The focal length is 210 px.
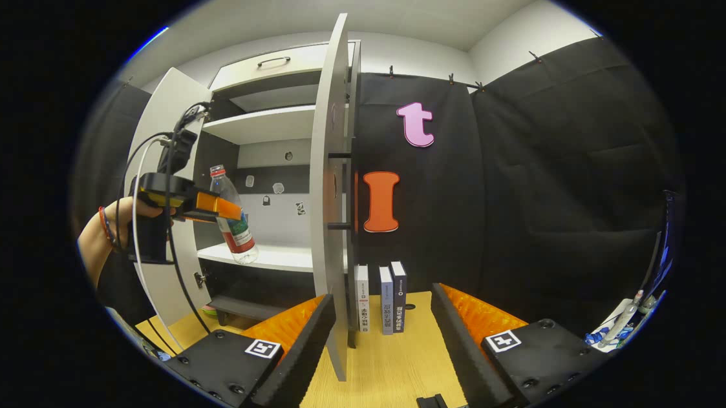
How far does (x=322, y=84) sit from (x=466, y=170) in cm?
96.4

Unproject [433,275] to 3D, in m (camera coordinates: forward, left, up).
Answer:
(0.970, -0.361, -0.426)

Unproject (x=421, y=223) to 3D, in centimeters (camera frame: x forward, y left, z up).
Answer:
(98.1, -28.8, -11.0)

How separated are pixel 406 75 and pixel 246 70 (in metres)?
0.94

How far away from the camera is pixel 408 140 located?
993mm

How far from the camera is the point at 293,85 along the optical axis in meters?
0.61

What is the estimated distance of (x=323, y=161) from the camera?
23.9cm

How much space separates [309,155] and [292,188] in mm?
174

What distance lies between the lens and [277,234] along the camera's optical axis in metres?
0.82

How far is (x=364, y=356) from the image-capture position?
47.3cm

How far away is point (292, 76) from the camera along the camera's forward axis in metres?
0.54

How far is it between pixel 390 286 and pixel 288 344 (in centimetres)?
56.9

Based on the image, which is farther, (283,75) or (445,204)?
(445,204)

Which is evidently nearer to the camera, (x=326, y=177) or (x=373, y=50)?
(x=326, y=177)

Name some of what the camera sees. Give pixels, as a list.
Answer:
- desk [388, 368]
- bottle [239, 238]

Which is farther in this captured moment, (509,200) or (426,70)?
(426,70)

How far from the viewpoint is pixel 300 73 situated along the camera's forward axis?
1.730ft

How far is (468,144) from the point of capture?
99.4cm
